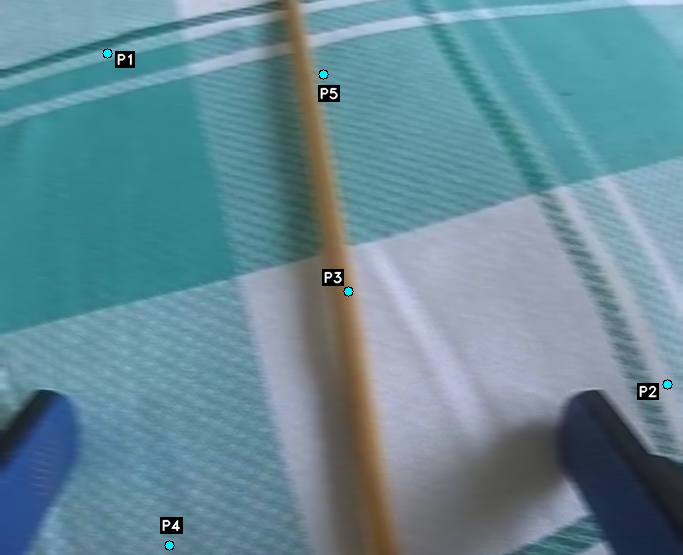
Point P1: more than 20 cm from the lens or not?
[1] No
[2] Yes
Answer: [1] No
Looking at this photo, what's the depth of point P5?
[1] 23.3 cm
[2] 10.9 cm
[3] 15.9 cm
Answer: [3] 15.9 cm
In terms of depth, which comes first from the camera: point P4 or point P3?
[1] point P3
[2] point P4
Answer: [2] point P4
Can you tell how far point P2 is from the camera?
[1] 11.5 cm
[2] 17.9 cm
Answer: [1] 11.5 cm
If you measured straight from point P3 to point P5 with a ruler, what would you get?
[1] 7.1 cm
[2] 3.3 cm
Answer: [1] 7.1 cm
